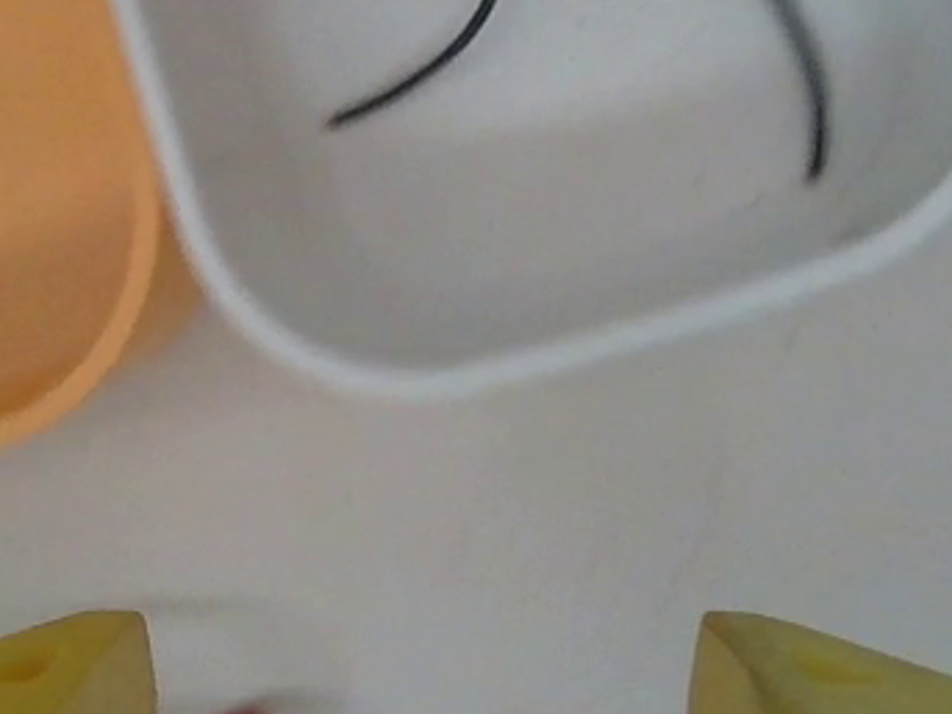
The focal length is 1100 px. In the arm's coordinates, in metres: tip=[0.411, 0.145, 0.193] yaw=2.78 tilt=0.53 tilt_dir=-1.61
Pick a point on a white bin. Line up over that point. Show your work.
White bin: pixel (445, 365)
Where the gripper would land: (549, 438)
Error right in the picture ≈ -0.016 m
Error up in the picture ≈ 0.021 m
Picture right, in the arm's axes = (cos(yaw), sin(yaw)) = (cos(2.78), sin(2.78)) = (-0.935, 0.354)
Picture up, in the arm's axes = (-sin(yaw), cos(yaw)) = (-0.354, -0.935)
Move = error right × picture right + error up × picture up = -0.016 × (-0.935, 0.354) + 0.021 × (-0.354, -0.935) = (0.008, -0.025) m
Goal = tip + move = (0.411, 0.145) + (0.008, -0.025) = (0.419, 0.120) m
Distance to move = √(0.008² + (-0.025)²) = 0.026 m
Lined up before moving (within 0.02 m)? 0.026 ≥ 0.02, so no
